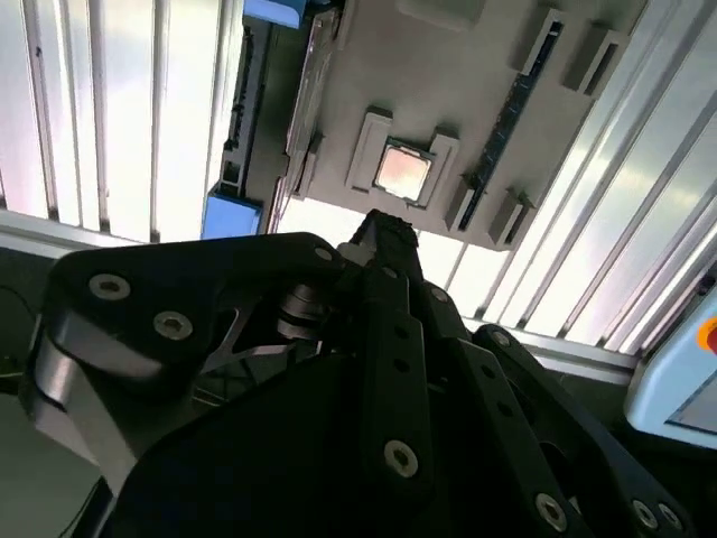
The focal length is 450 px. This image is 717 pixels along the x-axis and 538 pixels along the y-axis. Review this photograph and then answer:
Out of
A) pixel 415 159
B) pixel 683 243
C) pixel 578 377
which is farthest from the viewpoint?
pixel 578 377

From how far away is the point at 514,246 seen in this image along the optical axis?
0.320 meters

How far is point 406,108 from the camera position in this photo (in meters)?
0.291

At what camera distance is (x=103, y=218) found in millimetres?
355

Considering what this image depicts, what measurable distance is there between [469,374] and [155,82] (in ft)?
0.979

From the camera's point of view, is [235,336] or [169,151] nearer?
[235,336]

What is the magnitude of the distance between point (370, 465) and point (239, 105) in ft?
0.433

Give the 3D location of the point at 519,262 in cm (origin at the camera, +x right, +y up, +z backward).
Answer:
(13.3, 0.3, -36.2)

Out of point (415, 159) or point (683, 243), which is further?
point (683, 243)

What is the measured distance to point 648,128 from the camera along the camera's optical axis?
0.991 ft

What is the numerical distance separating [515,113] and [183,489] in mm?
275

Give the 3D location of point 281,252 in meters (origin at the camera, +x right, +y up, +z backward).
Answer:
(-0.017, 0.003, -0.104)

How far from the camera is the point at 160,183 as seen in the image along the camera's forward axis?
13.20 inches

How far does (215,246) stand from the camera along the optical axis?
3.75 inches

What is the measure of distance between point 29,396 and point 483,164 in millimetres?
281

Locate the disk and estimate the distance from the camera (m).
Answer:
[271,107], 0.152 m

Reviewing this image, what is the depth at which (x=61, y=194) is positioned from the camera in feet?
1.117

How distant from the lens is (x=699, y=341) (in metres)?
0.354
